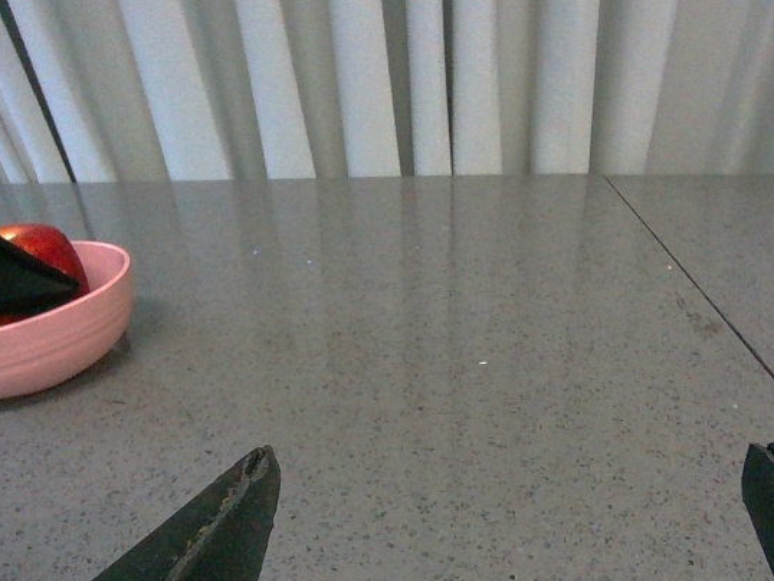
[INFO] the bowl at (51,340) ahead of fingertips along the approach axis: 17.6 centimeters
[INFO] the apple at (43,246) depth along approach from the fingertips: 23.8 centimeters
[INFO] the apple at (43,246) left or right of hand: Left
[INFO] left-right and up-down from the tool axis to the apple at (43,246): Left by 24.7 centimeters, down by 5.5 centimeters
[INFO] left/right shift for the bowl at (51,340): Left by 21.4 centimeters
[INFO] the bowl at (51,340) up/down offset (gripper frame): Down by 8.2 centimeters
